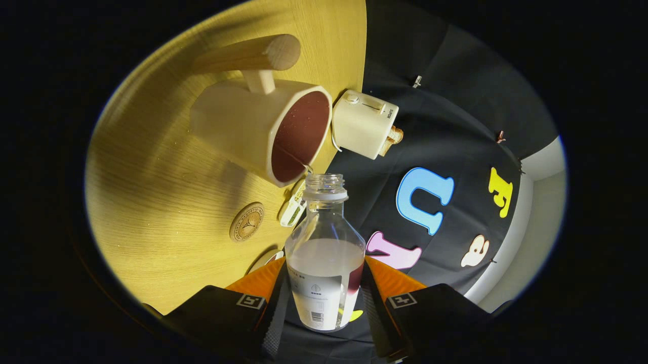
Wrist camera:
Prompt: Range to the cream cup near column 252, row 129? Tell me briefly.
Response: Roughly 2.5 inches.

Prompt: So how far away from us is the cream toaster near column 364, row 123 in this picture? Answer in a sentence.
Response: It's 15.3 inches away.

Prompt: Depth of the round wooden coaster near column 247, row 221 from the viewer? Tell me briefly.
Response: Roughly 9.1 inches.

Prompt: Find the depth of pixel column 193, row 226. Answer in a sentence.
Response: That's 5.2 inches.

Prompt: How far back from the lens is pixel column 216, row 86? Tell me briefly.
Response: Looks like 2.9 inches.

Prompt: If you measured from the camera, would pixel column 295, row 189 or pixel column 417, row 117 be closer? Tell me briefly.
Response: Looks like pixel column 295, row 189.

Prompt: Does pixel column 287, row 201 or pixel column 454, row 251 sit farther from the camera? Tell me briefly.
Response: Pixel column 454, row 251, by depth.

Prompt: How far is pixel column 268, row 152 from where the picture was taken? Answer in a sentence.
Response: That's 2.6 inches.

